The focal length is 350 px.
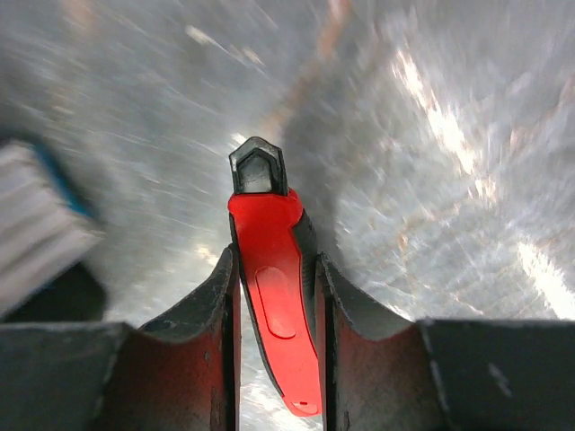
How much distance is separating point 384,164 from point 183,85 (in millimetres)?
100

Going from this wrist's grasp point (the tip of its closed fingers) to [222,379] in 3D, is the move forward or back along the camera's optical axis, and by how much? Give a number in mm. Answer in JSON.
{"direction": "back", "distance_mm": 73}

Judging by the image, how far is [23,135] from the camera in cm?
19.1

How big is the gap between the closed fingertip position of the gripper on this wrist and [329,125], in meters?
0.064

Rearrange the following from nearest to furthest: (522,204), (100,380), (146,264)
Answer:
(100,380), (522,204), (146,264)

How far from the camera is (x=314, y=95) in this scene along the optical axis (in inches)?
6.10

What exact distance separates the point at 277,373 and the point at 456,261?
10.9 centimetres

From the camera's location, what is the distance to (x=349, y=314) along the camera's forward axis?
3.18 inches

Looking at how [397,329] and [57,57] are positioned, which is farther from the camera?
[57,57]

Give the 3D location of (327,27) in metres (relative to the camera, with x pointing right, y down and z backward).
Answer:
(0.017, -0.076, -0.141)

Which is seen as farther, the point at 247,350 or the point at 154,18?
the point at 247,350

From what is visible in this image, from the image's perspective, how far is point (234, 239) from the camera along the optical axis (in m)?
0.141

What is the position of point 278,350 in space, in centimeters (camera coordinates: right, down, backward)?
(-0.4, 6.3, -16.6)

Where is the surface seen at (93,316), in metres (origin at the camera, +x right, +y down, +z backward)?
(-0.128, 0.066, -0.232)

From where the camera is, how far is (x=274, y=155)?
0.413ft

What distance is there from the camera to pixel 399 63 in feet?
0.468

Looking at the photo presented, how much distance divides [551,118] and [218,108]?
0.142 meters

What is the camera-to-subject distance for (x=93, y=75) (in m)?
0.168

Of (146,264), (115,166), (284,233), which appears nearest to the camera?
(284,233)

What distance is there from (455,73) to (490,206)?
0.213 feet

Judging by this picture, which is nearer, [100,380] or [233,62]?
[100,380]

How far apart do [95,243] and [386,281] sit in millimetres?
180

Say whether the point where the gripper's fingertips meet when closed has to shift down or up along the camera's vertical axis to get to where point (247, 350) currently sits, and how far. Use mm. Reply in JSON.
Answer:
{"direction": "down", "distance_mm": 76}

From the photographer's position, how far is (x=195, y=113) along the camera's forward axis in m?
0.168

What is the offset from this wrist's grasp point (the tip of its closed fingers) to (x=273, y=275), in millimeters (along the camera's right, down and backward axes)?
(-3, 6, 6)

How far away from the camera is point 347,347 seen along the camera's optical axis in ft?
0.214

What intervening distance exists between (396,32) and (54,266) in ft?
0.659
